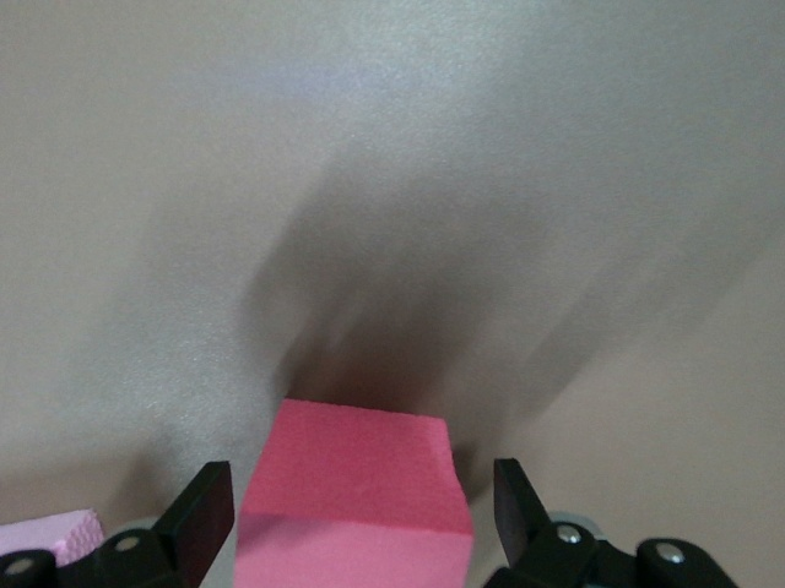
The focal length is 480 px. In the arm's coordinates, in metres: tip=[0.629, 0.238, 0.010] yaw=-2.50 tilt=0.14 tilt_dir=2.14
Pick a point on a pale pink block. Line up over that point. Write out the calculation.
Pale pink block: at (69, 535)
Where the gripper would land: (363, 468)
Offset right in the picture ≈ -0.106 m
Offset up in the picture ≈ -0.025 m
Picture right, in the arm's axes = (cos(yaw), sin(yaw)) = (cos(-2.50), sin(-2.50)) = (-0.801, -0.598)
Picture up, in the arm's axes = (-sin(yaw), cos(yaw)) = (0.598, -0.801)
Move = offset right × picture right + offset up × picture up = -0.106 × (-0.801, -0.598) + (-0.025) × (0.598, -0.801) = (0.070, 0.083) m
Target = tip + move = (0.629, 0.238) + (0.070, 0.083) = (0.699, 0.321) m
Length of the move = √(0.070² + 0.083²) = 0.109 m
Already lined up (within 0.02 m)? 0.109 ≥ 0.02, so no
